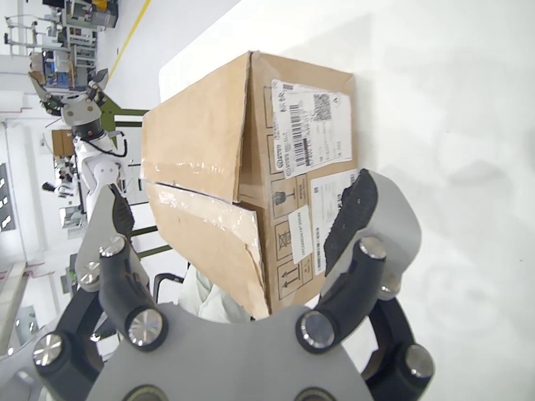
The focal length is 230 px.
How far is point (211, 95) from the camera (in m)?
0.216
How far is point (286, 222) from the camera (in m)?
0.196
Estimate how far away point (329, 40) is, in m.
0.279
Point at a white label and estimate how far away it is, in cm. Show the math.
Pixel: (312, 119)
Edges: (310, 87), (313, 169)
Apparent span = √((313 − 310)² + (169 − 87)²) = 82 px
True span ≈ 7.6 cm
Depth = focal length × true span ÷ apparent span = 230 × 7.6 ÷ 82 = 21.3 cm
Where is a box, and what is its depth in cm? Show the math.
Pixel: (245, 191)
Edges: (249, 52), (249, 312)
Apparent span = 312 − 52 = 260 px
True span ≈ 23.4 cm
Depth = focal length × true span ÷ apparent span = 230 × 23.4 ÷ 260 = 20.7 cm
